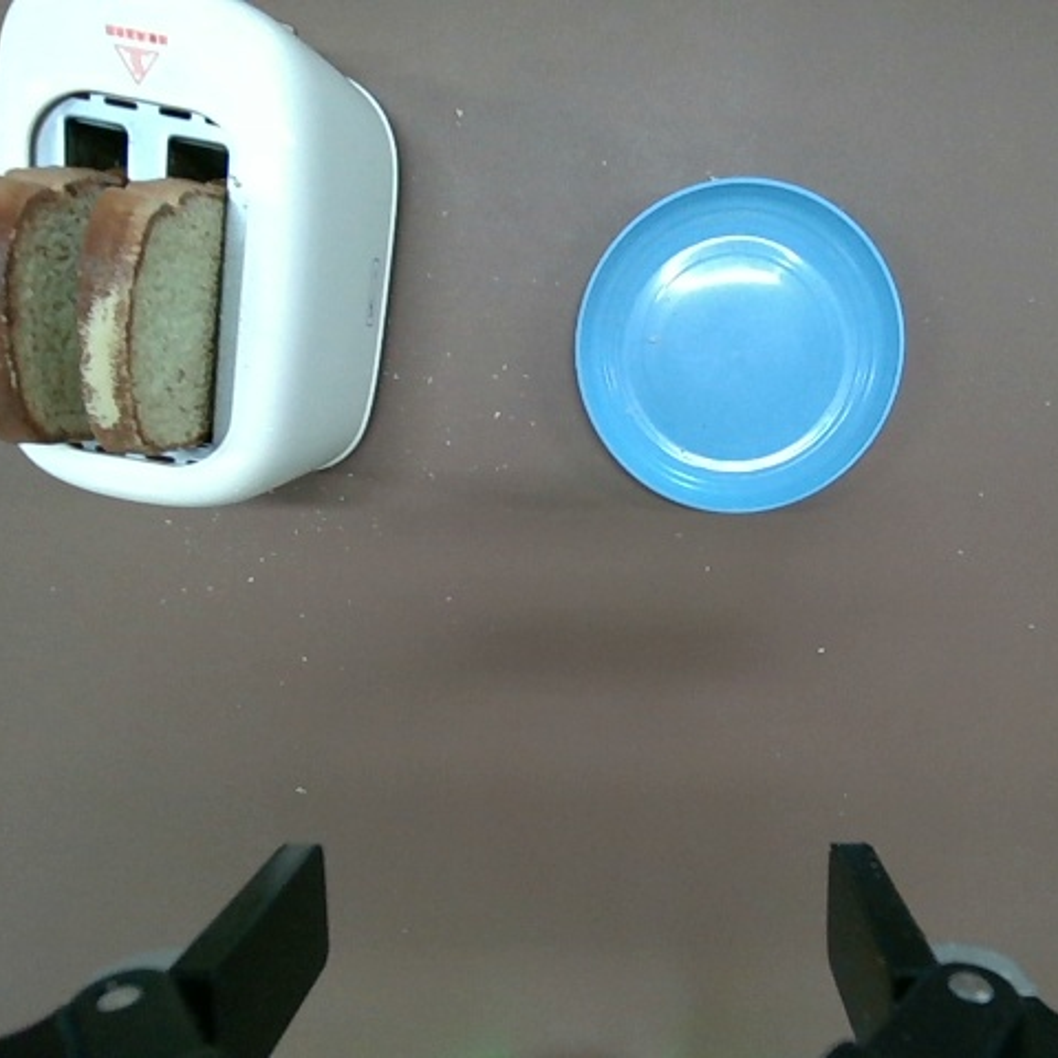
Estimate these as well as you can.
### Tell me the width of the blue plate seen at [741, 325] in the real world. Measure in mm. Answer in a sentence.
The width of the blue plate seen at [741, 325] is 196 millimetres.

